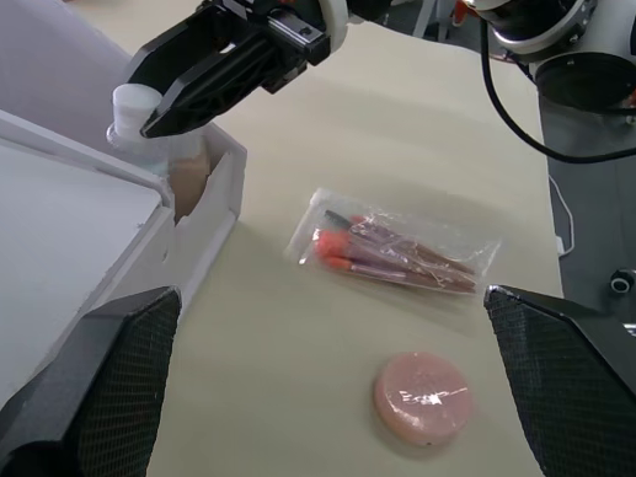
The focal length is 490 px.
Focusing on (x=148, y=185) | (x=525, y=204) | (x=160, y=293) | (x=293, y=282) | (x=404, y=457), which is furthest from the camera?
(x=525, y=204)

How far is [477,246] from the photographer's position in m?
0.389

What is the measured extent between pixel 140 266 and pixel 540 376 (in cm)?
15.1

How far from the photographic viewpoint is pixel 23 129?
203mm

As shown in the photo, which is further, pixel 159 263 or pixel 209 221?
pixel 209 221

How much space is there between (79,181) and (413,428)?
21.1 centimetres

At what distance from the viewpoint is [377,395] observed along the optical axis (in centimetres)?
28.2

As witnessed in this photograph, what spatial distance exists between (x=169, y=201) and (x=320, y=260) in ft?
0.542

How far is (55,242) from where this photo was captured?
173 mm

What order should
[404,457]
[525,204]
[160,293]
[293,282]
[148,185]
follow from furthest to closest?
[525,204]
[293,282]
[404,457]
[148,185]
[160,293]

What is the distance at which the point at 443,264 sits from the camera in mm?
363

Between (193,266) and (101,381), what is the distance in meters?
0.240

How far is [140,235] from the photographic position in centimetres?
18.7

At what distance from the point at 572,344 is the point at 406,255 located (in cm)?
28.9

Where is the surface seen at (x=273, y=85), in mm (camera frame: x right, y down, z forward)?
(-23, -78, 248)

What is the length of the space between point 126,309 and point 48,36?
0.919 ft

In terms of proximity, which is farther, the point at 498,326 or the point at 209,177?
the point at 209,177

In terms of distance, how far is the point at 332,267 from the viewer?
35.0 centimetres

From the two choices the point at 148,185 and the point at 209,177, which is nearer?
the point at 148,185

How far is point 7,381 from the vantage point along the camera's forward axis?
0.135 metres

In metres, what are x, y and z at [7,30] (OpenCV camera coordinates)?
(-0.189, -0.127, 0.286)

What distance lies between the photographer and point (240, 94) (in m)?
0.233

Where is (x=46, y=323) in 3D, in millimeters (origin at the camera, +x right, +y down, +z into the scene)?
(-88, 28, 151)
